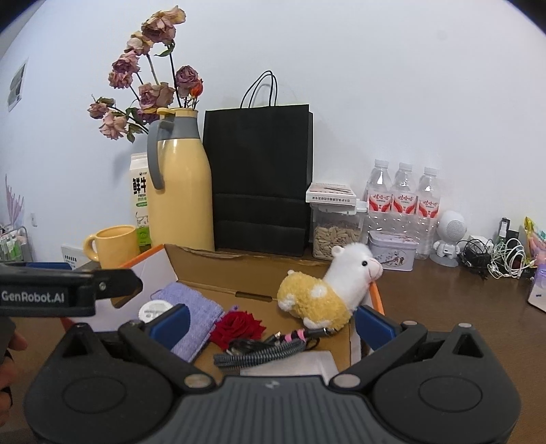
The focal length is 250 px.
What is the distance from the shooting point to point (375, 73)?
0.48m

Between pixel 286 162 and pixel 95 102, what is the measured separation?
564 millimetres

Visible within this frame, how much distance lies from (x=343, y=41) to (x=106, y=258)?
747 millimetres

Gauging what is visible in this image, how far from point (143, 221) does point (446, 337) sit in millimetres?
640

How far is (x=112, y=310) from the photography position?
274 millimetres

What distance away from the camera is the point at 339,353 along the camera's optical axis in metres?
0.27

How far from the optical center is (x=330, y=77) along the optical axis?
518mm

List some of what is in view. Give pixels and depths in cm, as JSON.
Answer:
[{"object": "black paper bag", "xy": [259, 178], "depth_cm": 53.8}]

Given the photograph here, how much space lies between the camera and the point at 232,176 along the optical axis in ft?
1.83

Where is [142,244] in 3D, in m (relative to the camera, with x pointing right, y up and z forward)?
(-0.320, 0.006, 0.566)

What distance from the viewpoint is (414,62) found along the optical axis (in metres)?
0.44

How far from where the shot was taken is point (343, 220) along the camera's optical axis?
501mm

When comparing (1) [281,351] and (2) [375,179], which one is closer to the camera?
(1) [281,351]

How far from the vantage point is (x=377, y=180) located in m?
0.56

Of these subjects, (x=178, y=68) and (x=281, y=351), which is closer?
(x=281, y=351)

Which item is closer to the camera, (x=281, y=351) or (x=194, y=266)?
(x=281, y=351)

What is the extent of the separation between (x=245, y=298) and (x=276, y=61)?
58.1cm

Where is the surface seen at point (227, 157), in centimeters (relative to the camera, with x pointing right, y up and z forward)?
(-10.4, 20.2, 54.7)
